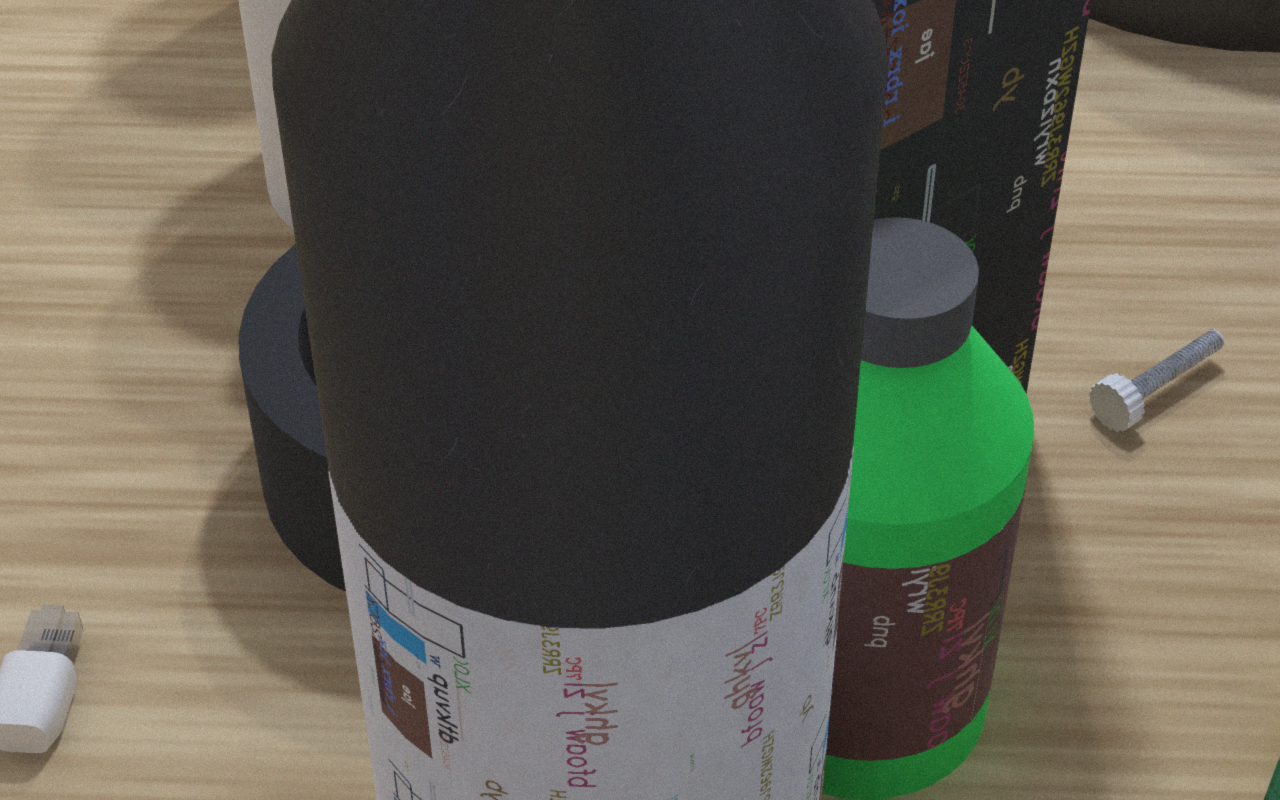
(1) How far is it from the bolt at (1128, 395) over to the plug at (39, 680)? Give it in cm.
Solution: About 28.2 centimetres
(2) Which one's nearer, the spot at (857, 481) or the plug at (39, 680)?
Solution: The spot at (857, 481)
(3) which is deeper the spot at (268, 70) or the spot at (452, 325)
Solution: The spot at (268, 70)
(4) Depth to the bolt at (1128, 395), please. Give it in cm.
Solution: About 58.1 centimetres
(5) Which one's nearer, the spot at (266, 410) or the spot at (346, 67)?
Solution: The spot at (346, 67)
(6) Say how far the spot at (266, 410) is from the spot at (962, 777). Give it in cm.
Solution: About 18.4 centimetres
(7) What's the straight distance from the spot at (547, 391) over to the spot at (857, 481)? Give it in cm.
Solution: About 14.6 centimetres
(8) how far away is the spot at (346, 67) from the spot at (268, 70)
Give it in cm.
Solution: About 32.6 centimetres
